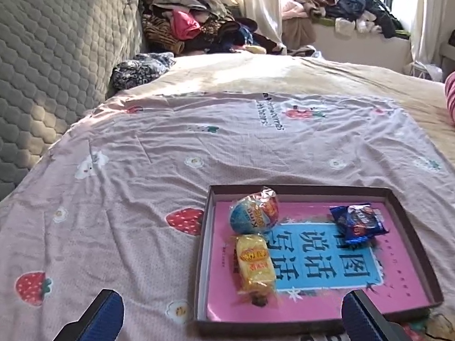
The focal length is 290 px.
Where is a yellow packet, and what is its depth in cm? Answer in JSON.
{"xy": [253, 264], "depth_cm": 33.8}
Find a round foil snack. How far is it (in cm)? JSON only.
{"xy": [254, 210], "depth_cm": 37.7}
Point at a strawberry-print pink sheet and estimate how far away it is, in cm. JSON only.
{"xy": [147, 182], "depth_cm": 49.9}
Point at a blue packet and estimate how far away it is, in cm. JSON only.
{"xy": [358, 223], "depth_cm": 38.6}
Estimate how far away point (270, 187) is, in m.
0.447
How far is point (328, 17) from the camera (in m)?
2.164
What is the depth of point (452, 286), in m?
0.318
